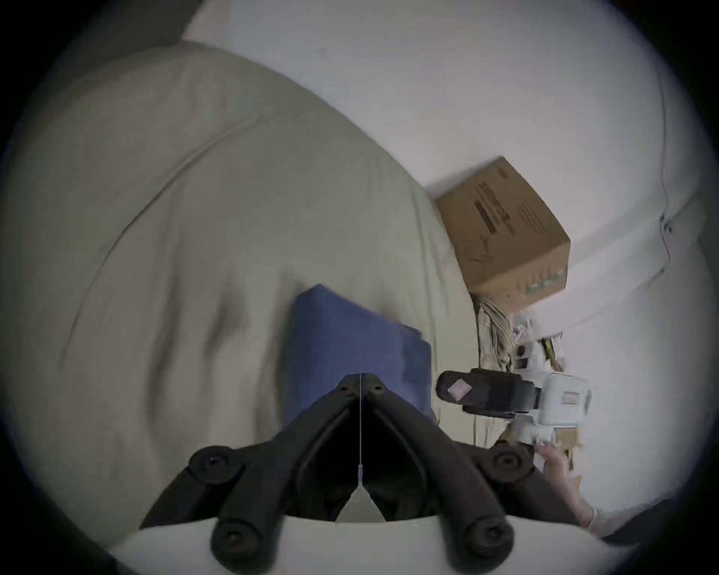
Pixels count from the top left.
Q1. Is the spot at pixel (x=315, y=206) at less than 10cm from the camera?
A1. no

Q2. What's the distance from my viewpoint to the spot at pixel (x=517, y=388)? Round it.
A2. around 16cm

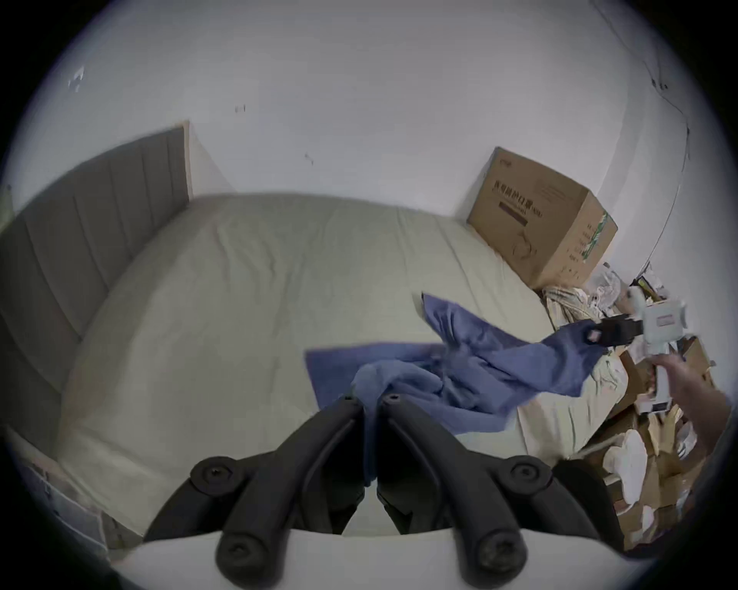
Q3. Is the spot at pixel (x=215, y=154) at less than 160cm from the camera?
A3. yes

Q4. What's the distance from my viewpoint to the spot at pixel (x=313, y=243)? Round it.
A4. around 62cm

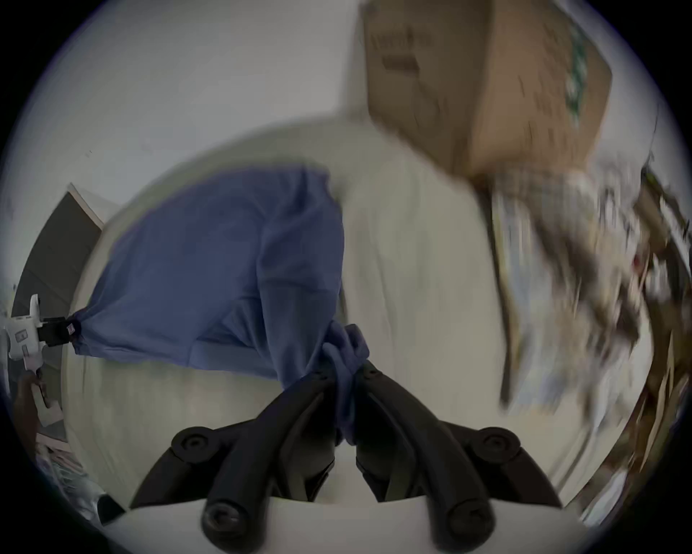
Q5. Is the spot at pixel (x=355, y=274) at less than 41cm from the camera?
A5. yes

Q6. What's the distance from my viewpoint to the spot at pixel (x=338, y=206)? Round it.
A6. around 27cm

